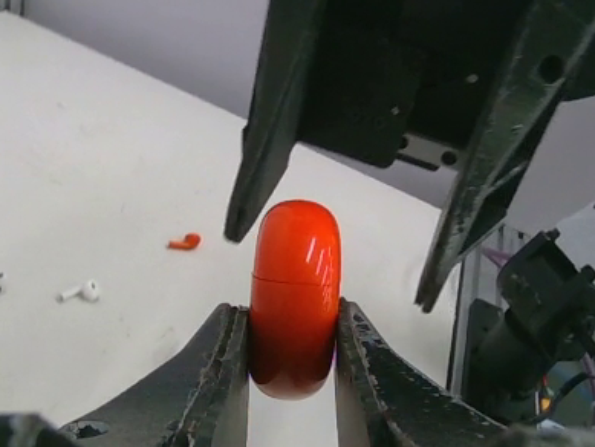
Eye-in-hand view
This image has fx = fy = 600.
the red charging case located at 294,297 camera depth (cm):
12.8
spatial distance the earbuds located at 81,290 to the red charging case located at 294,297 (cm):
39.1
shallower of pixel 462,49 and pixel 242,374:
pixel 242,374
dist pixel 481,302 to pixel 507,365 (cm):
12.3
camera-to-earbuds located at 81,290 distance (cm):
47.7
pixel 103,290 depth estimate (cm):
49.1
estimated depth of pixel 481,302 (cm):
64.5
pixel 507,365 depth estimate (cm):
53.0
